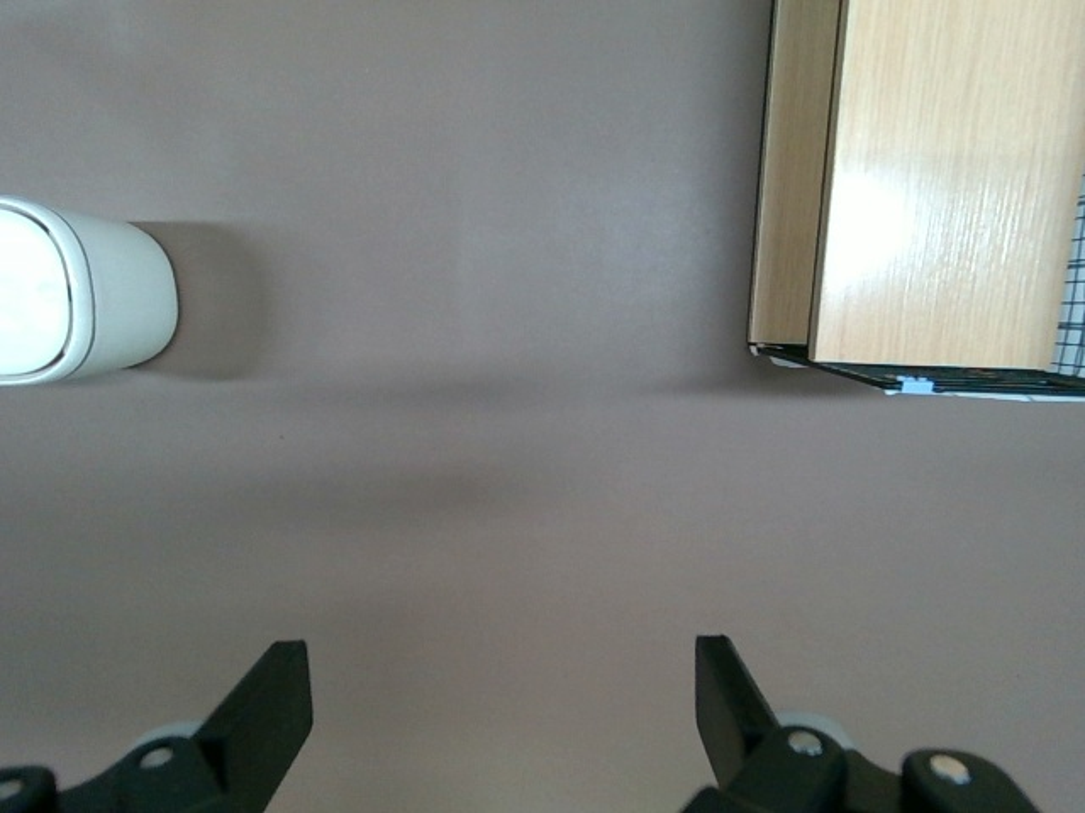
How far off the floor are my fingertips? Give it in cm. 43.9 centimeters
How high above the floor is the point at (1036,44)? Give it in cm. 14.8 centimeters
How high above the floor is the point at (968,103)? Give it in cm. 14.9 centimeters
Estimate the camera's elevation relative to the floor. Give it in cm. 58.3 centimeters
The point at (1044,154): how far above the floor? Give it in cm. 14.9 centimeters
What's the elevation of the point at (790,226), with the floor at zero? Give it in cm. 3.0 centimeters
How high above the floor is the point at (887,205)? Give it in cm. 15.0 centimeters
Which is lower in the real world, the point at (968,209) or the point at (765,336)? the point at (765,336)
